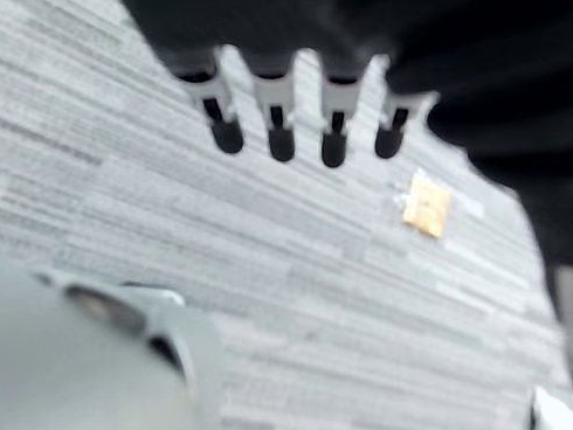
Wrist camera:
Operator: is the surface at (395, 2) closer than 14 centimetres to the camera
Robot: yes
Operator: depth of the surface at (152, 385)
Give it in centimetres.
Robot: 18.0
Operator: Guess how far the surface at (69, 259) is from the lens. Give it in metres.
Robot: 0.499
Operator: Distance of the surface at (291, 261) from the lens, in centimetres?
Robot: 60.2
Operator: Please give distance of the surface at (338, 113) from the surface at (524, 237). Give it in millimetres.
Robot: 823
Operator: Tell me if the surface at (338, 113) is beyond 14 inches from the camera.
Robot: no
